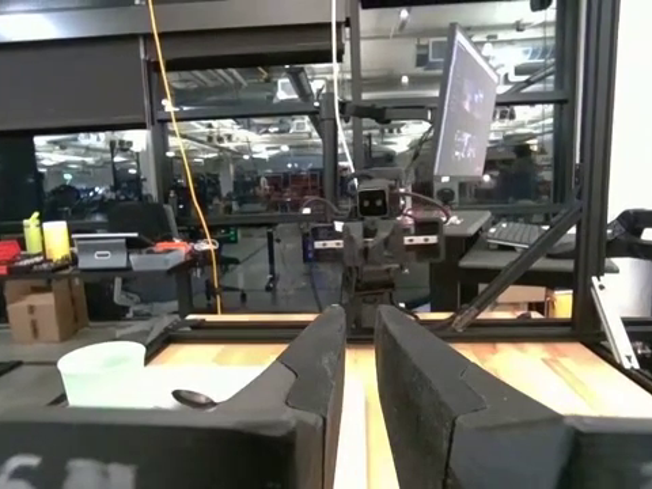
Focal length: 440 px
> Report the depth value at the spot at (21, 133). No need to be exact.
3.2m
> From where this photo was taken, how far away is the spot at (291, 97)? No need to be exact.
3.5m
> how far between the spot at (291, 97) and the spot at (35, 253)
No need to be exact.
2.2m
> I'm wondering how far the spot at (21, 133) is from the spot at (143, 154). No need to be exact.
0.9m
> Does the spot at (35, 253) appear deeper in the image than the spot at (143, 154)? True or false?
false
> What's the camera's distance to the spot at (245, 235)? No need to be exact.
3.6m
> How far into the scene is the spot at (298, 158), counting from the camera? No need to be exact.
3.6m
